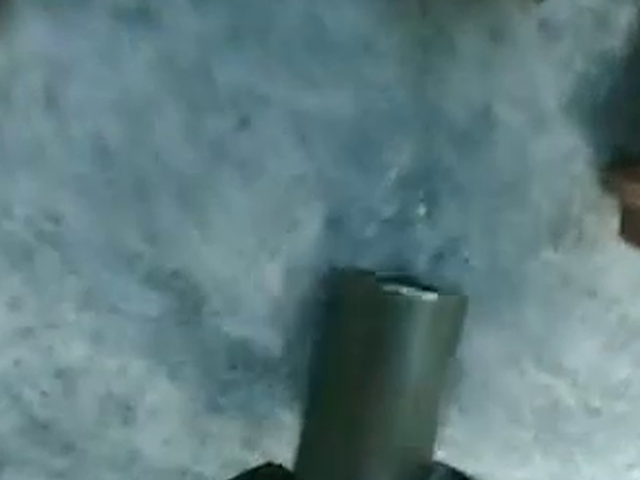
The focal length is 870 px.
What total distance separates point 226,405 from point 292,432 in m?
0.011

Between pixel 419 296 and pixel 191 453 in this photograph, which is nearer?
pixel 419 296

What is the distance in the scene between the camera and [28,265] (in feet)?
0.408

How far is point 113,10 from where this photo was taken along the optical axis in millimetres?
113

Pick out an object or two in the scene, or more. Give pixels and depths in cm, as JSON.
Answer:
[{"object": "dark sleeve", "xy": [382, 403], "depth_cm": 10.6}]

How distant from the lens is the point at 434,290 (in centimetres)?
11.4

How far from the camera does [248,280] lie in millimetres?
123

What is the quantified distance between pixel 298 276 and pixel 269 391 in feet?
0.062

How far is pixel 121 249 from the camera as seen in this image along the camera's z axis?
0.402 ft

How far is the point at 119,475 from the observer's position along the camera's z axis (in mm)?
135

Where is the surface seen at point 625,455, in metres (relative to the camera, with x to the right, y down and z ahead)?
(0.046, 0.032, 0.127)

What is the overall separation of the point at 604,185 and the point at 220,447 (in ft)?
0.221

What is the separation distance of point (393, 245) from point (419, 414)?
0.079 ft

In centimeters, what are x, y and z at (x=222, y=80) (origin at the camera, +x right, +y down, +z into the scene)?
(-1.2, -2.0, 11.4)

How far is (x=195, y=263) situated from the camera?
0.402 feet

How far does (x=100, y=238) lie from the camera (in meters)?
0.122

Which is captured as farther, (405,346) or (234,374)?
(234,374)
